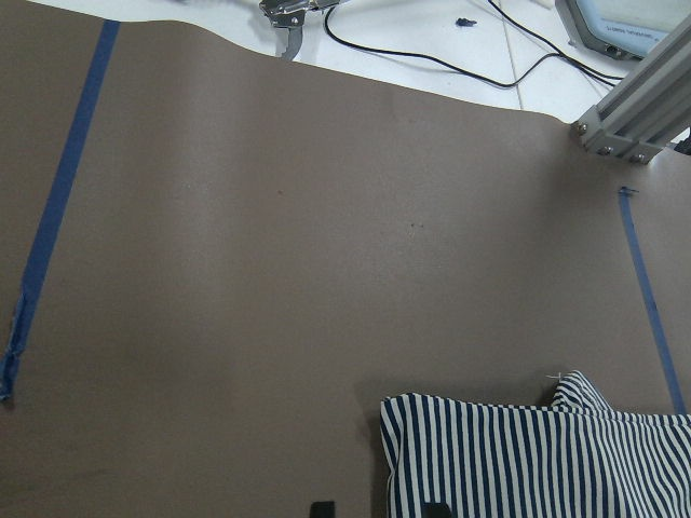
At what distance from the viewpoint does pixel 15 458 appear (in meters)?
0.219

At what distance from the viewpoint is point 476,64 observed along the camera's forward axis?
604 mm

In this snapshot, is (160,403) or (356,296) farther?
(356,296)

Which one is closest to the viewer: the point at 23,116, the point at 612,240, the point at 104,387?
the point at 104,387

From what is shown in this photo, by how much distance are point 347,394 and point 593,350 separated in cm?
17.6

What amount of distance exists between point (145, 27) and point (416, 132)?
0.203 meters

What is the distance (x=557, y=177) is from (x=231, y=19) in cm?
35.8

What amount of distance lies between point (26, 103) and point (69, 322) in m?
0.141

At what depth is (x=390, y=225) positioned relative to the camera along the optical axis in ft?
1.088

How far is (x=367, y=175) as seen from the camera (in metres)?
0.344

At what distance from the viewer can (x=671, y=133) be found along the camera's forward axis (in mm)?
396

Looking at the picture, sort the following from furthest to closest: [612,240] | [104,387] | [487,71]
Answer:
[487,71] → [612,240] → [104,387]

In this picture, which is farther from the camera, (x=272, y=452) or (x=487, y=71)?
(x=487, y=71)

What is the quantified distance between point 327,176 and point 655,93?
24.3 cm

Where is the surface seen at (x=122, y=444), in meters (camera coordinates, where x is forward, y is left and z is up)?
(0.234, 0.104, -0.085)

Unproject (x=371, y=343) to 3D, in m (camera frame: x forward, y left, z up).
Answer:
(0.292, -0.015, -0.048)

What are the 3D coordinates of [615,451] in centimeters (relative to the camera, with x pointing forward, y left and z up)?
(29.5, -15.9, -11.2)

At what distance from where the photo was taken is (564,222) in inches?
14.90

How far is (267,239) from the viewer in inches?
11.87

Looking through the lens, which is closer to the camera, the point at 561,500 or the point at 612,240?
the point at 561,500

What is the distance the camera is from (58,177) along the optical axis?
0.281m

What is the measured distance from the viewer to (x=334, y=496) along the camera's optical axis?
0.250 metres

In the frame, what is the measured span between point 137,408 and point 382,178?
208 millimetres
